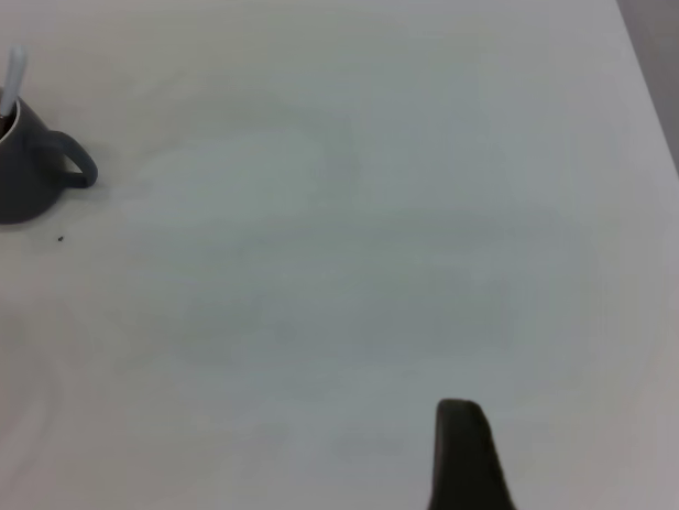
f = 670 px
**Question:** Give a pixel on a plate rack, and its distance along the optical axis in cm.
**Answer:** I can't see the plate rack here.

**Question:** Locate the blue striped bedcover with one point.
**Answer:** I don't see any blue striped bedcover in this image.

